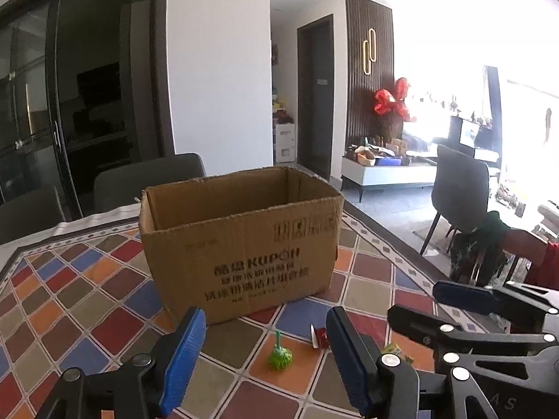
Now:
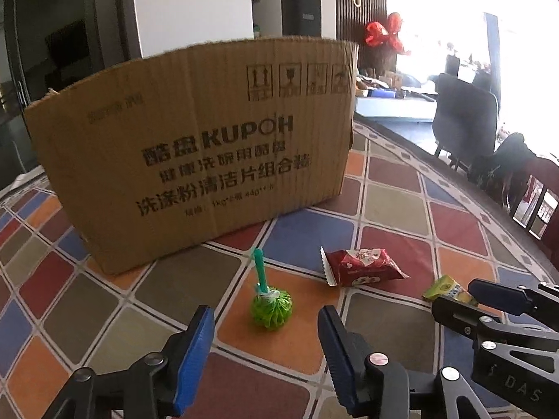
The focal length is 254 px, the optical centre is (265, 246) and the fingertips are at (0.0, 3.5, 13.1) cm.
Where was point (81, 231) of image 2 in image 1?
[167, 306]
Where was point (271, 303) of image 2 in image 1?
[280, 355]
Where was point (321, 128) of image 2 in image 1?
[316, 253]
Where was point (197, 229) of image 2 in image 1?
[237, 309]
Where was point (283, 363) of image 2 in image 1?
[285, 387]
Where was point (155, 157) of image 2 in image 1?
[220, 271]
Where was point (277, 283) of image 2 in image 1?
[284, 344]
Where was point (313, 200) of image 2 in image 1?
[310, 292]
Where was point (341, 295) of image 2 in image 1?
[321, 353]
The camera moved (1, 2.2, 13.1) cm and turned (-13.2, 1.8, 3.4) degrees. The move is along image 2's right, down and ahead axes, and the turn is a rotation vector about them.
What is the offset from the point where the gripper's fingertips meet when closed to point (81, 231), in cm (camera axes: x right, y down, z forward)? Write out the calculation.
Match in image 1: (167, 306)
Lens distortion: too large to triangulate
Estimated depth ≈ 14.3 cm
Right of the camera ≈ -12.8 cm
Down from the camera ≈ -1.0 cm
From the fingertips = (right, down, depth) - fingertips = (-12.8, -1.0, 14.3) - (0.0, 3.5, 13.1) = (-12.8, -4.5, 1.2) cm
Between the fingers? no
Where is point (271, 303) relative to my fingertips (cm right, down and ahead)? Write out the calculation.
Match in image 1: (280, 355)
Lens distortion: too large to triangulate
Estimated depth ≈ 13.9 cm
Right of the camera = (x - centre x) × depth / focal length = (271 - 265) × 13.9 / 254 = 0.3 cm
Down from the camera = (y - centre y) × depth / focal length = (303 - 246) × 13.9 / 254 = 3.1 cm
From the fingertips = (right, down, depth) - fingertips = (0.3, 3.1, 13.9) - (0.0, 3.5, 13.1) = (0.3, -0.4, 0.8) cm
Between the fingers? maybe
